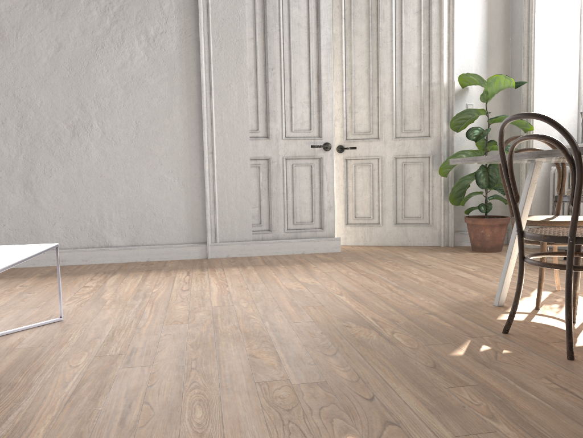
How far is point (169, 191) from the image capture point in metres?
4.47

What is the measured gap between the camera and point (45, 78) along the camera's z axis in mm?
4211

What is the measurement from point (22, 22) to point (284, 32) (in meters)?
2.19

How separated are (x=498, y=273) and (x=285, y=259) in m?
1.73

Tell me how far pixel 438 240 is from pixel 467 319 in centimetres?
264

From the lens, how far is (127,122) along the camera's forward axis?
4.35m

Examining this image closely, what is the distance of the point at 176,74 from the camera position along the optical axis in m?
4.40

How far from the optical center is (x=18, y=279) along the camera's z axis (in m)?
3.72

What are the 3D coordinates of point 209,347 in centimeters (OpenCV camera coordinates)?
(-34, 51, 210)

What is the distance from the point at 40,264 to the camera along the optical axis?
14.1 feet

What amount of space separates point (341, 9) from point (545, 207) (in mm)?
2726

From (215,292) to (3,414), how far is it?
1.66 m

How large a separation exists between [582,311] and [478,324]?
61 centimetres

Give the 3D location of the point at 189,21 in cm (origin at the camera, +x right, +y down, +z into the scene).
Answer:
(-88, -174, 438)

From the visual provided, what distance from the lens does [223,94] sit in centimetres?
448

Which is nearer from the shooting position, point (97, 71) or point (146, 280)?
point (146, 280)

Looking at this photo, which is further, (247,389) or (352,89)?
(352,89)

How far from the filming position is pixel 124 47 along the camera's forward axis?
4.30 metres

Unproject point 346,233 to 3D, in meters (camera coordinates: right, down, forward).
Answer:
(0.56, 0.10, 5.18)

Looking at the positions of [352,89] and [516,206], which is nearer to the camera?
[516,206]

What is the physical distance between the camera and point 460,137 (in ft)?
16.1

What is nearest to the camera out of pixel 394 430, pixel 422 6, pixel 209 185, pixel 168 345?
pixel 394 430

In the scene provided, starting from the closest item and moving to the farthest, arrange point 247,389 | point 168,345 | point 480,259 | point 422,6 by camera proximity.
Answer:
1. point 247,389
2. point 168,345
3. point 480,259
4. point 422,6
